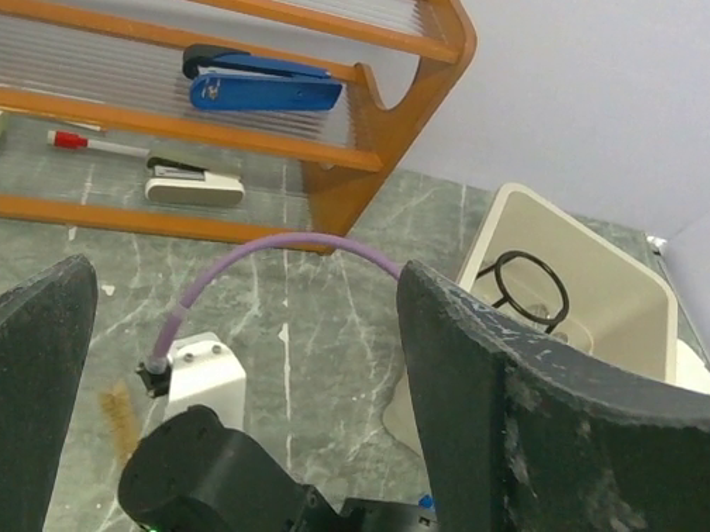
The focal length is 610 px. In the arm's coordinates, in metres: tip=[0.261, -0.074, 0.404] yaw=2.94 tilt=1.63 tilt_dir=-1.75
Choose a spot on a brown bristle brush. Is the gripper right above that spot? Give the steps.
Brown bristle brush: pixel (111, 399)
Going straight down, the gripper lands at: (121, 490)
Error right in the picture: about 0.005 m
Error up in the picture: about 0.135 m
Picture right, in the arm's axes = (cos(yaw), sin(yaw)) = (cos(2.94), sin(2.94)) = (-0.980, 0.200)
Picture up, in the arm's axes = (-sin(yaw), cos(yaw)) = (-0.200, -0.980)
Move = error right * picture right + error up * picture up = 0.005 * (-0.980, 0.200) + 0.135 * (-0.200, -0.980) = (-0.032, -0.131) m
New position = tip + move = (0.261, -0.074) + (-0.032, -0.131) = (0.229, -0.205) m
Length of the move = sqrt((-0.032)^2 + (-0.131)^2) = 0.135 m
Lined up (within 0.02 m)? 0.135 >= 0.02, so no
